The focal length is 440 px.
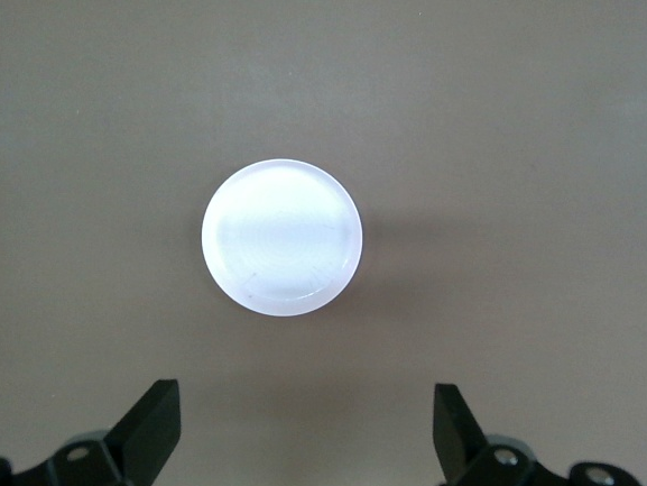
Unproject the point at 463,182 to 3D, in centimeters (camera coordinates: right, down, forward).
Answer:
(16.9, -7.3, 51.7)

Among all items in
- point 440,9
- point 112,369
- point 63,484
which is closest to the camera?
point 63,484

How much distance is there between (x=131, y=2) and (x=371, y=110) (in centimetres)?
28.7

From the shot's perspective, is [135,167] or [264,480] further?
[264,480]

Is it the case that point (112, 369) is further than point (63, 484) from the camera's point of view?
Yes

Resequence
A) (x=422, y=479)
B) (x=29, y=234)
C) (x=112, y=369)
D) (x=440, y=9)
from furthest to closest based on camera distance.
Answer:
1. (x=422, y=479)
2. (x=112, y=369)
3. (x=29, y=234)
4. (x=440, y=9)

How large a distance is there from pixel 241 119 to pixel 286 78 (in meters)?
0.069

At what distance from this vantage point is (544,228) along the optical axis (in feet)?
1.739

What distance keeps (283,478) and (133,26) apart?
0.582 meters

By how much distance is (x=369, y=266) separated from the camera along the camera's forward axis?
53.3cm

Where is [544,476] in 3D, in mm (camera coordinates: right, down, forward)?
(53, 56, 103)

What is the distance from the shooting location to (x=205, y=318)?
539mm

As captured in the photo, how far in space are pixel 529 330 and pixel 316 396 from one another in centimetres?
28.9

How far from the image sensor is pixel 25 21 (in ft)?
1.548

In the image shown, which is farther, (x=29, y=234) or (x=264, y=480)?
(x=264, y=480)

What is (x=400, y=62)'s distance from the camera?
489 millimetres

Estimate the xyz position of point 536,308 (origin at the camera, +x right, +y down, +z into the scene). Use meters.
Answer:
(0.275, 0.084, 0.548)

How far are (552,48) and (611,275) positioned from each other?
294 mm

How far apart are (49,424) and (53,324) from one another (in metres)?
0.133

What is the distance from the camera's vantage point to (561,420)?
578mm

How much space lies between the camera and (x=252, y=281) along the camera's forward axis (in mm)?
529

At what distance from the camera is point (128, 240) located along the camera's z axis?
0.519 m

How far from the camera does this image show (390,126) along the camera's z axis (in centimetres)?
50.2
